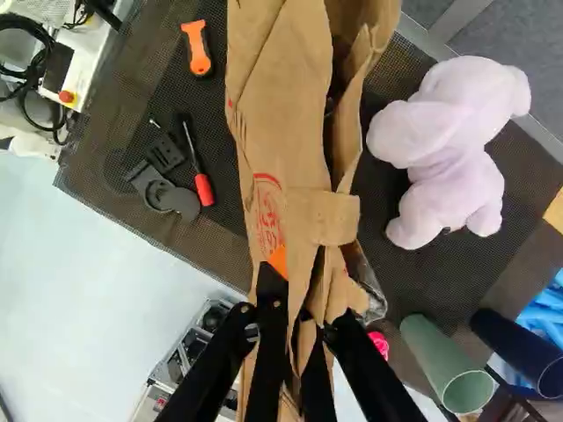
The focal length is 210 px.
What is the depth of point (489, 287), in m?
0.480
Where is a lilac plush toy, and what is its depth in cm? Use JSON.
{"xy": [453, 149], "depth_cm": 29.9}
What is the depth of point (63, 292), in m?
1.165
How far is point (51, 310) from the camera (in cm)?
118.0
